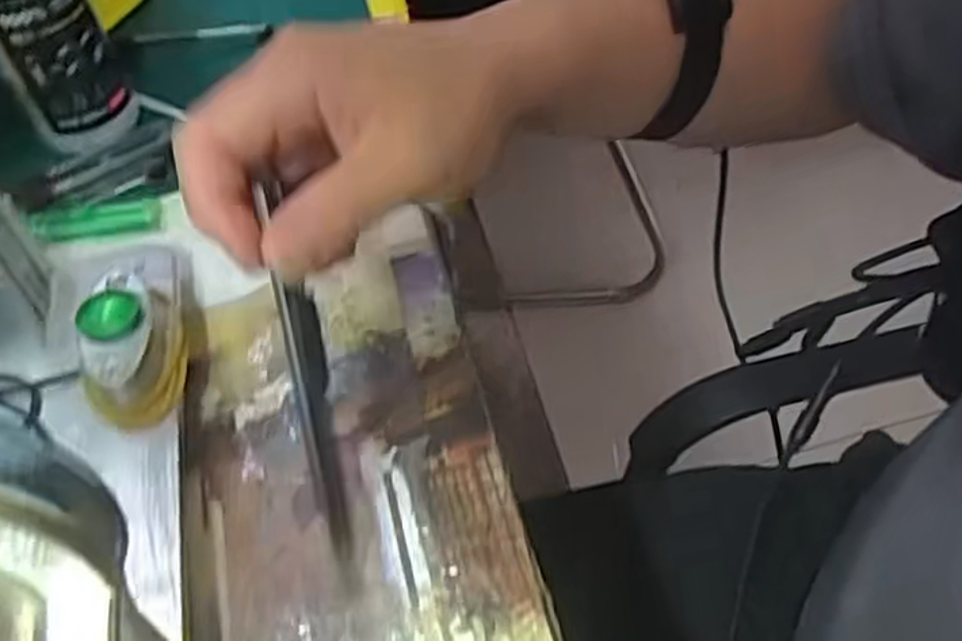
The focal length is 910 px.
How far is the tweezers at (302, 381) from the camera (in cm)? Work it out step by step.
Edge pixels: (272, 178), (350, 586)
Actual size parallel to the image plane ≈ 13.7 cm
Apparent size = √((350 − 272)² + (586 − 178)²) = 415 px
Distance from the camera = focal length × actual size ÷ apparent size = 910 × 13.7 ÷ 415 = 30.0 cm
